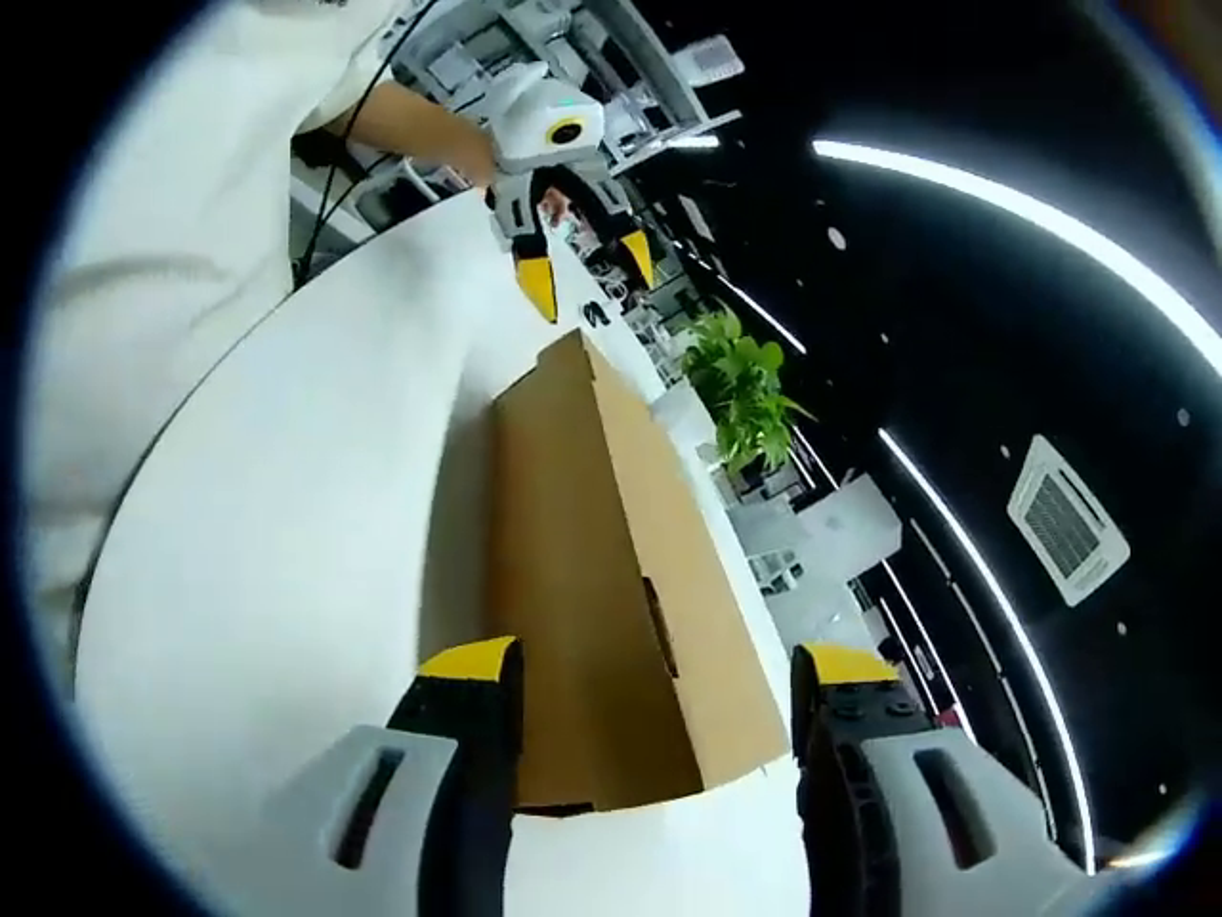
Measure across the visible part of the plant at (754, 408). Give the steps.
True size ≈ 37.2 cm
Endpoints: (711, 313), (779, 463)
Size in the image = sqrt((779 - 711)^2 + (463 - 313)^2) = 165 px
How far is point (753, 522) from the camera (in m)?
2.102
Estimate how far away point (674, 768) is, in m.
0.102
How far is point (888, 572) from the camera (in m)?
5.068
